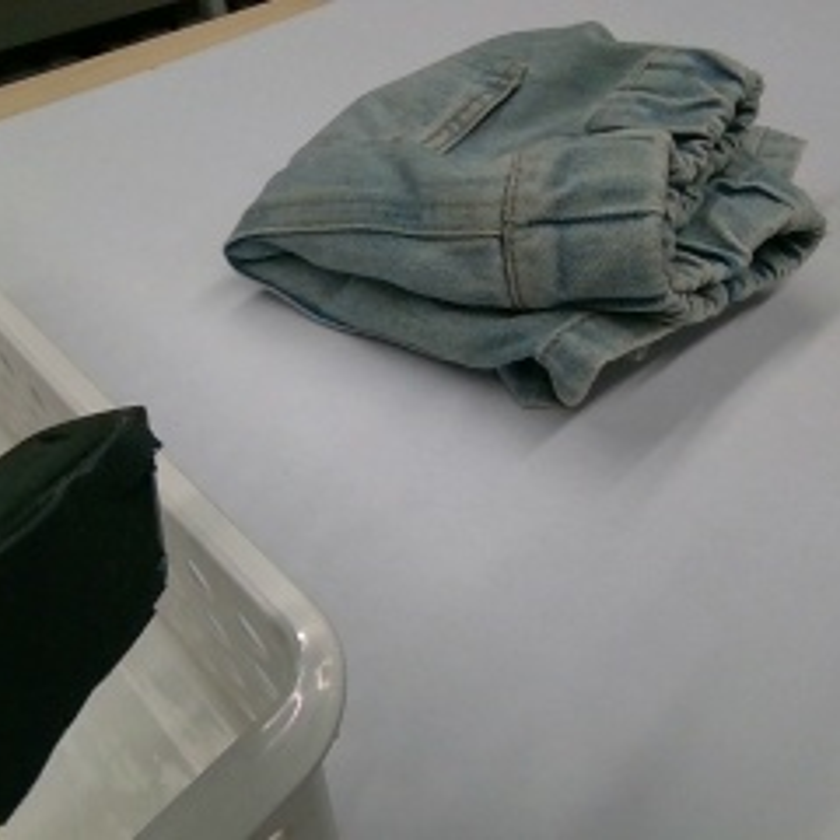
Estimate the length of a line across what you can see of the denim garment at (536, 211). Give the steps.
True size ≈ 16.8 cm
Endpoints: (341, 328), (758, 78)
Size in the image = sqrt((758 - 341)^2 + (328 - 78)^2) = 486 px
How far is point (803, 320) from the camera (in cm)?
28.0
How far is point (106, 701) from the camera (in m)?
0.187
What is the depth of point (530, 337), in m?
0.229
